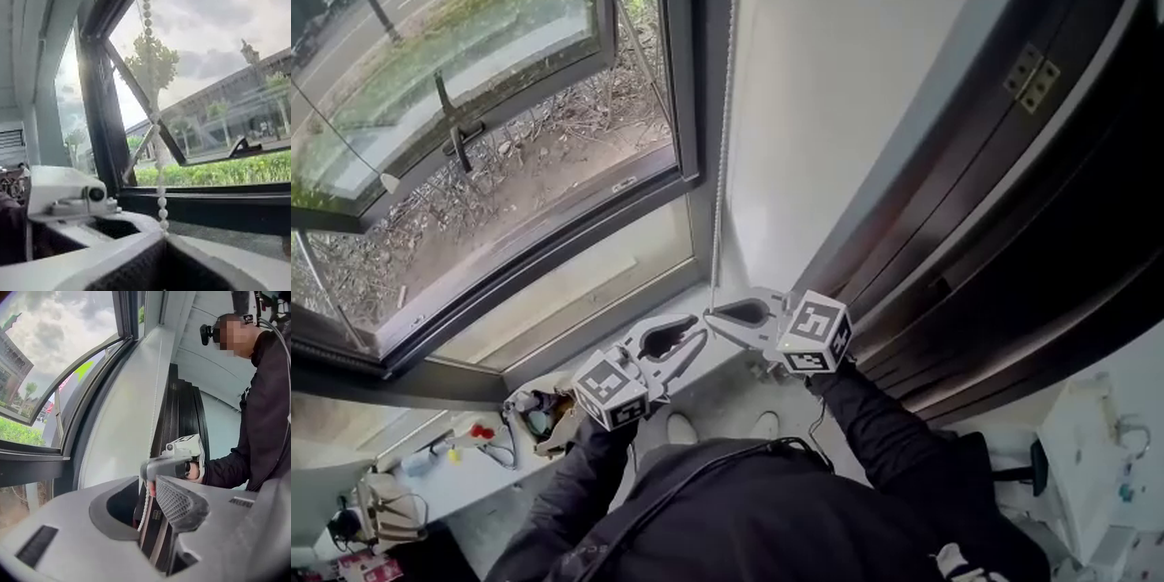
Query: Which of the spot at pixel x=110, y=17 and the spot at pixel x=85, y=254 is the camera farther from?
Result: spot at pixel x=110, y=17
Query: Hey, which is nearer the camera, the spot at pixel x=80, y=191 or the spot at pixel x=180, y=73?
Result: spot at pixel x=80, y=191
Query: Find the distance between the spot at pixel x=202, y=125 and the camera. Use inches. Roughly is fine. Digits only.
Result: 31
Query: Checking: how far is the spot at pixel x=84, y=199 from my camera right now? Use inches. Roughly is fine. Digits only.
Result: 8
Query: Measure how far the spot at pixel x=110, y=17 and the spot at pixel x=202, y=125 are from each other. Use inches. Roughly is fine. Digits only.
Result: 25
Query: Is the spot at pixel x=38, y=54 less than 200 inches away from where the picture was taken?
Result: Yes
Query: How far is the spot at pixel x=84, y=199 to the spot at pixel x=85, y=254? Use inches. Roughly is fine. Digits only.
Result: 5
